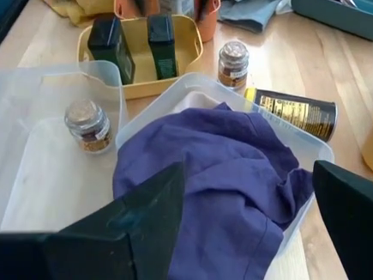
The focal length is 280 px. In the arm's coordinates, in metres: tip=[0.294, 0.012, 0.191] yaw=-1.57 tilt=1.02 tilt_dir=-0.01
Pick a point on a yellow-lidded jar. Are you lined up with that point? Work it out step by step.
Yellow-lidded jar: at (291, 111)
Spot straight below the gripper: (233, 252)
Offset right in the picture: about 0.072 m
Offset up in the picture: about 0.158 m
Picture right, in the arm's axes = (cos(yaw), sin(yaw)) = (cos(-1.57), sin(-1.57)) = (0.001, -1.000)
Picture up, in the arm's axes = (-sin(yaw), cos(yaw)) = (1.000, 0.001)
Move = offset right * picture right + offset up * picture up = 0.072 * (0.001, -1.000) + 0.158 * (1.000, 0.001) = (0.158, -0.072) m
Goal = tip + move = (0.294, 0.012) + (0.158, -0.072) = (0.452, -0.060) m
Length of the move = sqrt(0.158^2 + (-0.072)^2) = 0.174 m
Lined up (within 0.02 m)? 0.174 >= 0.02, so no
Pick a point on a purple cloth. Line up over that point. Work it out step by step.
Purple cloth: at (207, 170)
Spot straight below the gripper: (233, 252)
Offset right in the picture: about -0.021 m
Offset up in the picture: about 0.062 m
Picture right, in the arm's axes = (cos(yaw), sin(yaw)) = (cos(-1.57), sin(-1.57)) = (0.001, -1.000)
Picture up, in the arm's axes = (-sin(yaw), cos(yaw)) = (1.000, 0.001)
Move = offset right * picture right + offset up * picture up = -0.021 * (0.001, -1.000) + 0.062 * (1.000, 0.001) = (0.062, 0.021) m
Goal = tip + move = (0.294, 0.012) + (0.062, 0.021) = (0.356, 0.033) m
Length of the move = sqrt(0.062^2 + 0.021^2) = 0.065 m
Lined up already (within 0.02 m)? 0.065 >= 0.02, so no
